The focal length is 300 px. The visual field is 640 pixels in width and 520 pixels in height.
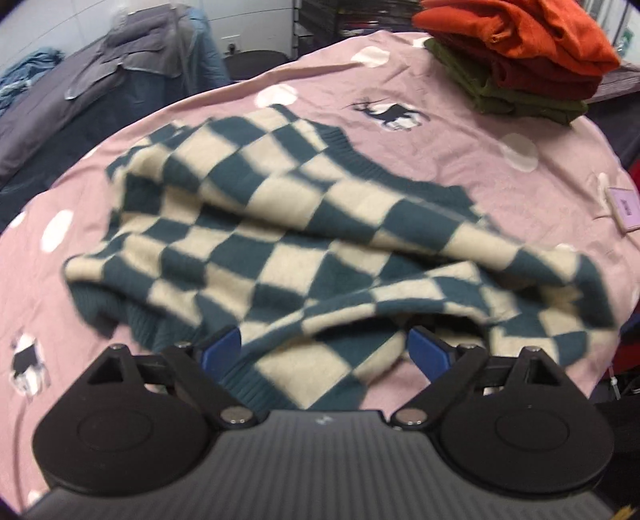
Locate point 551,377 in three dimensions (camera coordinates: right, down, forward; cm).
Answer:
(7.2, 3.7, 7.0)

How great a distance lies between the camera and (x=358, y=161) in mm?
353

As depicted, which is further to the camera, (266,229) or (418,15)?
(418,15)

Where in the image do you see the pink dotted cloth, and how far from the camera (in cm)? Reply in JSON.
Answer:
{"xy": [420, 132], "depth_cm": 41.9}

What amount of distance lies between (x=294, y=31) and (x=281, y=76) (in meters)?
1.101

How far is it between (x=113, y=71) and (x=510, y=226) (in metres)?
0.959

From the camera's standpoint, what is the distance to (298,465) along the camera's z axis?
0.048 meters

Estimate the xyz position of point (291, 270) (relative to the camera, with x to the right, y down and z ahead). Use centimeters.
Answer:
(-2.9, 0.8, 26.2)

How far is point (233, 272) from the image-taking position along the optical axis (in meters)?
0.264

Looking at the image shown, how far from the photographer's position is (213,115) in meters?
0.457

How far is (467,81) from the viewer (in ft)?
1.293

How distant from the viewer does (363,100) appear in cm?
45.6

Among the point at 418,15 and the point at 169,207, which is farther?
the point at 418,15

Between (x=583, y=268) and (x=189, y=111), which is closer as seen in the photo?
(x=583, y=268)

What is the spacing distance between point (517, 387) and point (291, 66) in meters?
0.613

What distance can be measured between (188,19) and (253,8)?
0.668 metres

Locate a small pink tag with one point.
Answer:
(624,208)

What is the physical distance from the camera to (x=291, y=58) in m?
1.372

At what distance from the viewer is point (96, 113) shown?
1.992ft
